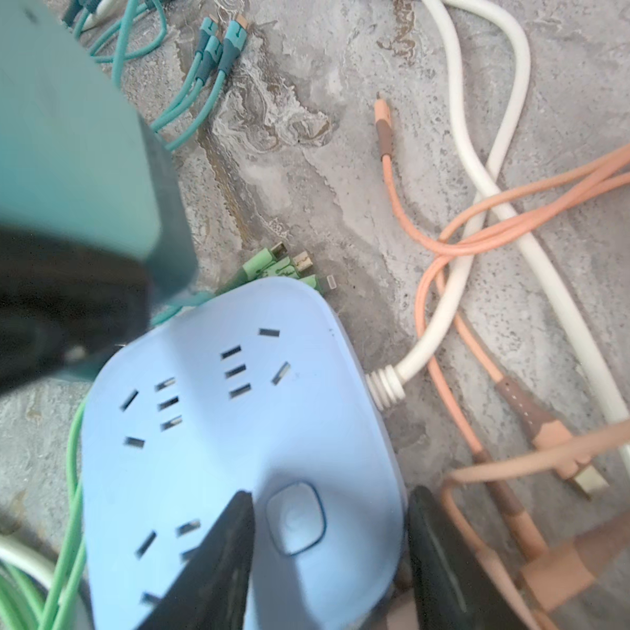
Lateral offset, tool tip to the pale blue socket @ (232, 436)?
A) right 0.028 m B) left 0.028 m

B) left 0.028 m

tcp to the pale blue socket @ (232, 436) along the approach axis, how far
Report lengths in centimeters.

1.8 cm.

